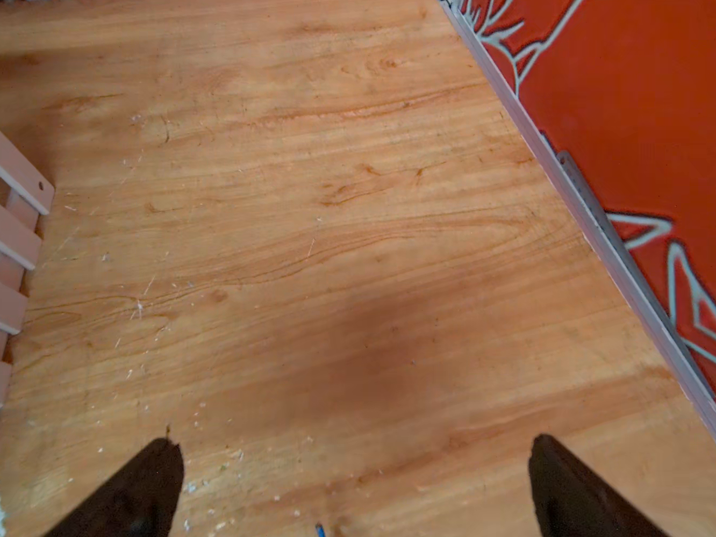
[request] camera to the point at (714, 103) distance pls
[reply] approximately 23.5 centimeters
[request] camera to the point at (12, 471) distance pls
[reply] approximately 18.1 centimeters
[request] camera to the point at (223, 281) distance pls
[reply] approximately 23.2 centimeters
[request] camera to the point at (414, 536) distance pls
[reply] approximately 18.4 centimeters
